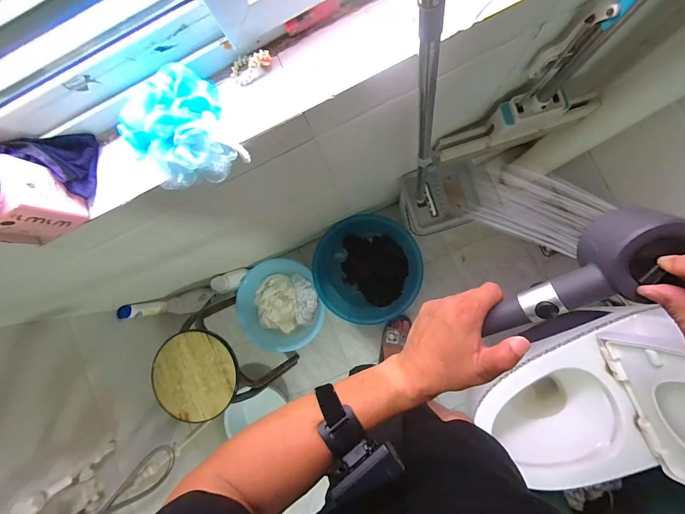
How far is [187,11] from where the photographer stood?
34.7 centimetres

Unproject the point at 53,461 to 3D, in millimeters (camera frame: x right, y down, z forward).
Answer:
(-714, 506, 725)

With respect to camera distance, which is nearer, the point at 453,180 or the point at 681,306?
the point at 681,306

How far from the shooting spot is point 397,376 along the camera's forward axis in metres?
0.299

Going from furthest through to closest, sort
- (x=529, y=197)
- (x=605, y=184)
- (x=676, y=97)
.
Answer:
1. (x=529, y=197)
2. (x=605, y=184)
3. (x=676, y=97)

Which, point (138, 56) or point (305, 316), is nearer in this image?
point (138, 56)

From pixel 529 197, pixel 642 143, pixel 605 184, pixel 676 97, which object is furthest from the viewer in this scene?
pixel 529 197

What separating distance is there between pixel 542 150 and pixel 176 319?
5.081 feet

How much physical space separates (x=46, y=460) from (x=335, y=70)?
1083mm

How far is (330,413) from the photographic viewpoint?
0.282 meters

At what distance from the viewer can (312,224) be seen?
1293mm

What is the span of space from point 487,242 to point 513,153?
359 millimetres

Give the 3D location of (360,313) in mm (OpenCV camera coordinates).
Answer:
(77, 232, 1207)

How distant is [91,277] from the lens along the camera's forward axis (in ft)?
3.012

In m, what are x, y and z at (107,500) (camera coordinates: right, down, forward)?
(-0.609, 0.632, 0.760)

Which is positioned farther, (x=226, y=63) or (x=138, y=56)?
(x=226, y=63)

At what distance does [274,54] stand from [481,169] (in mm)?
1095

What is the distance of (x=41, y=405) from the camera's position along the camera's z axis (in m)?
0.743

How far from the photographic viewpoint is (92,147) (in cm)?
44.2

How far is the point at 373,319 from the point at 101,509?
37.29 inches

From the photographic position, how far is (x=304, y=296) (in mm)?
1268

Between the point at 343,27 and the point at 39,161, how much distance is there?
0.442 meters

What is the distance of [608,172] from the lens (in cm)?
96.5
